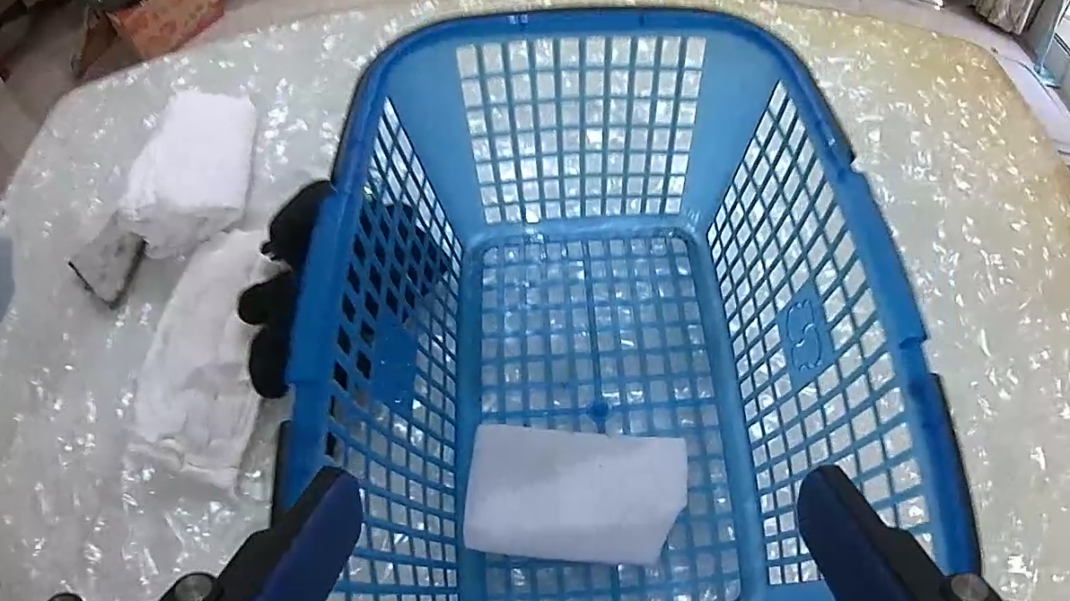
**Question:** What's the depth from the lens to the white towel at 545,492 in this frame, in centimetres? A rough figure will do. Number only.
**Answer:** 22

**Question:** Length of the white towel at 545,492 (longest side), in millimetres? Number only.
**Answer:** 92

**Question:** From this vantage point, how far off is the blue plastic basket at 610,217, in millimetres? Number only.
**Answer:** 303

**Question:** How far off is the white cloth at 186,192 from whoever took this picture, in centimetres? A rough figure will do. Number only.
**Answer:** 28

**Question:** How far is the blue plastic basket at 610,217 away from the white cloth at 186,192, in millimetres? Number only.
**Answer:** 275

